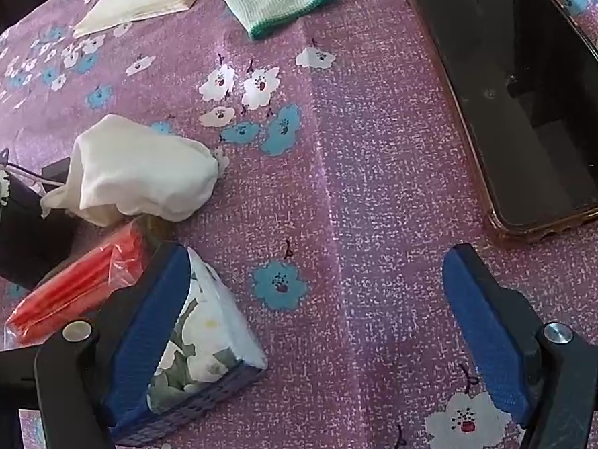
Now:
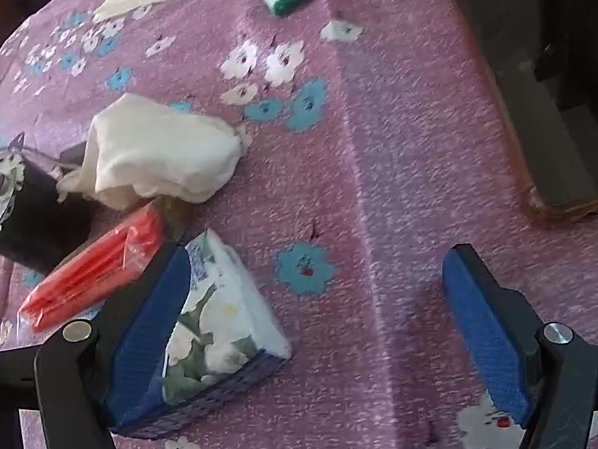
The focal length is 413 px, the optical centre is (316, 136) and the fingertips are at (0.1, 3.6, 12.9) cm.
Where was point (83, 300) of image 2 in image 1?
[69, 313]
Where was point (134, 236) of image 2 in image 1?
[118, 254]
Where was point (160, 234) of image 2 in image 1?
[143, 252]
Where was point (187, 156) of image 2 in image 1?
[167, 176]
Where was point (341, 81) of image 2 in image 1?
[315, 107]
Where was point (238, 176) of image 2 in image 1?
[216, 197]
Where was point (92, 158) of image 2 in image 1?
[76, 177]
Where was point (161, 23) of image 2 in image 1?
[141, 42]
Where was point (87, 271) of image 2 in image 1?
[73, 286]
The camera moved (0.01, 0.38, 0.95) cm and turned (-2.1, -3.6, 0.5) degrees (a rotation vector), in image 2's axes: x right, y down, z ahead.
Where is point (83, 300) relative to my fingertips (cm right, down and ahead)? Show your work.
In image 1: (69, 313)
Lens distortion: too large to triangulate
Depth ≈ 13.5 cm
Right of the camera ≈ -9.2 cm
Down from the camera ≈ 6.4 cm
Offset = (right, down, depth) − fingertips = (-9.2, 6.4, 13.5) − (0.1, 3.6, 12.9) = (-9.3, 2.8, 0.6) cm
Between the fingers? no
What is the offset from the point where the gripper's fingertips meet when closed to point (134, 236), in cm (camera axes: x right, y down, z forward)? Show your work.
In image 1: (118, 254)
Lens distortion: too large to triangulate
Depth ≈ 13.7 cm
Right of the camera ≈ -6.6 cm
Down from the camera ≈ 3.6 cm
Offset = (right, down, depth) − fingertips = (-6.6, 3.6, 13.7) − (0.1, 3.6, 12.9) = (-6.7, 0.0, 0.8) cm
Between the fingers? no
